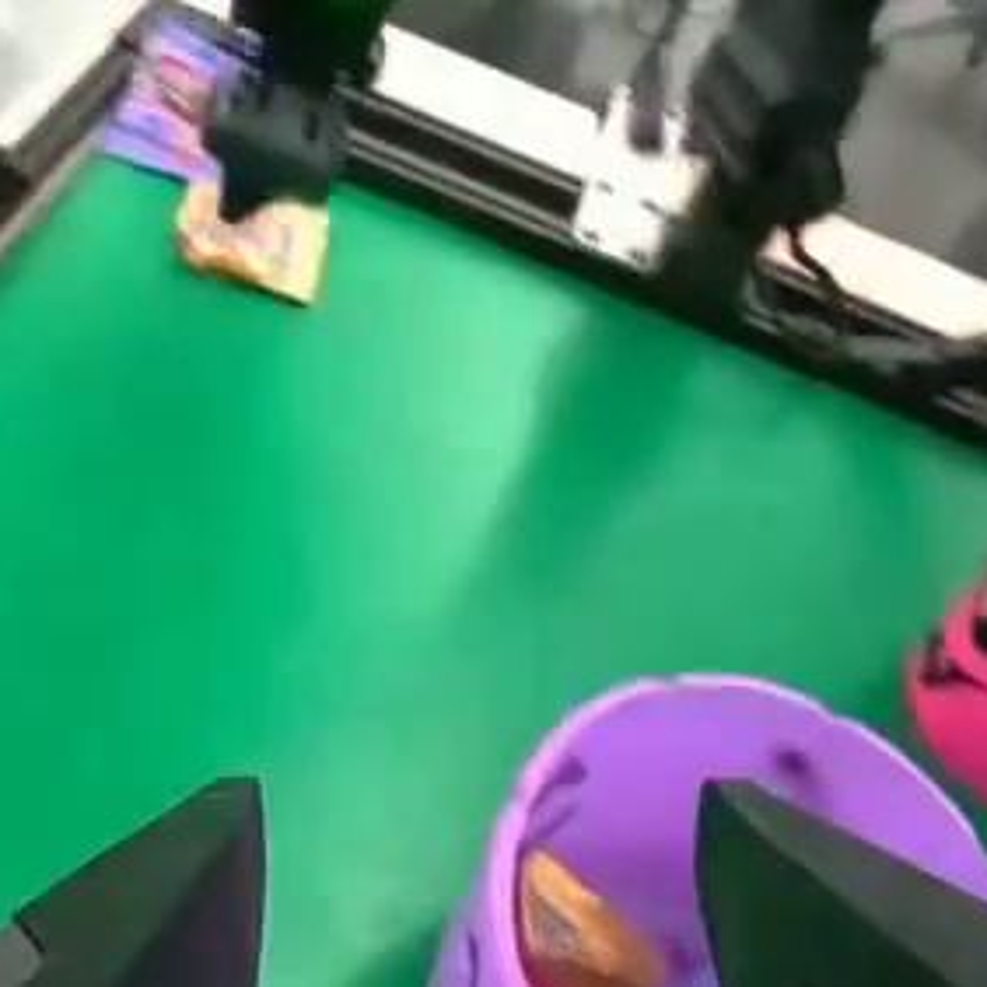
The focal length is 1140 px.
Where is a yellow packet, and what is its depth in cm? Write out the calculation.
Pixel: (264, 250)
Opposite edges: (176, 221), (325, 258)
Apparent size = sqrt((325 - 176)^2 + (258 - 221)^2) = 154 px
Physical size: about 8.4 cm
Distance = focal length * physical size / apparent size = 1140 * 8.4 / 154 = 62.2 cm
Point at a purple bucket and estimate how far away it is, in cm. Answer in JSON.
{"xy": [684, 733], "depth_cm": 38.4}
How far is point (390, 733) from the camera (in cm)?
48.9
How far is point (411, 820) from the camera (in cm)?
46.9
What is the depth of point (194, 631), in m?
0.492
